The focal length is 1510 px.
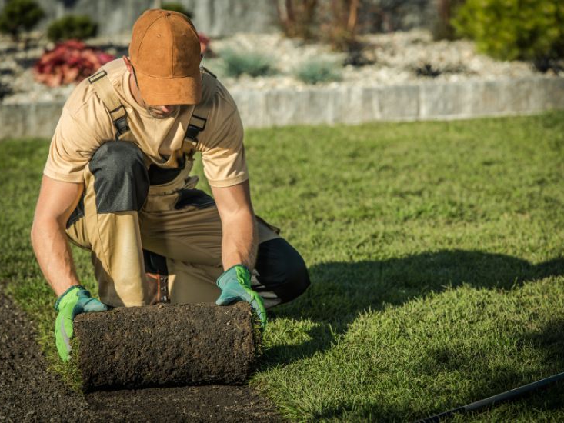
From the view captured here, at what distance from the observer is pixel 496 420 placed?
5.64 metres

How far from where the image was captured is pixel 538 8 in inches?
717

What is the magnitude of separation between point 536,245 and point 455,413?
154 inches

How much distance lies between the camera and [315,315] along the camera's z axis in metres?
7.85

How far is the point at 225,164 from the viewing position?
22.7ft

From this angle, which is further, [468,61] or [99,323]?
[468,61]

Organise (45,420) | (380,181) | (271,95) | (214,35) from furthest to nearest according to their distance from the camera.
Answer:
(214,35) → (271,95) → (380,181) → (45,420)

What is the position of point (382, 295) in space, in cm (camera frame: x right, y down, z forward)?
(54, 46, 820)

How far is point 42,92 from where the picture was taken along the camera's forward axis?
1713cm

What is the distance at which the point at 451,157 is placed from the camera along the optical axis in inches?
530

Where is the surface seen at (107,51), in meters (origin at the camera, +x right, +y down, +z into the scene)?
(-2.33, -2.13, 20.13)

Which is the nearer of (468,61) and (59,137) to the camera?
(59,137)

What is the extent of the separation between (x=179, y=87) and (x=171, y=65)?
11 cm

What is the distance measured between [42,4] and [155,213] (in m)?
15.7

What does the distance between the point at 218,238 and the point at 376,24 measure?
16194 millimetres

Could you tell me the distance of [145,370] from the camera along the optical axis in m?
6.27

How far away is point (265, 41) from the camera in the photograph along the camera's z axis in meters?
22.2

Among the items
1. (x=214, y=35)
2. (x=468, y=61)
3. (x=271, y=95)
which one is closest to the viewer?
(x=271, y=95)

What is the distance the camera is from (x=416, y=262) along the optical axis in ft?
29.9

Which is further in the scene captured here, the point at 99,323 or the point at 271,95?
the point at 271,95

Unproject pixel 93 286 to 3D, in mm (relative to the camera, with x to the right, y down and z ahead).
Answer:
(-1079, 429, 8648)

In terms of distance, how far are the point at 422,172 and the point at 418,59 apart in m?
6.35

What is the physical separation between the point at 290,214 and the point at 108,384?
4.82 metres
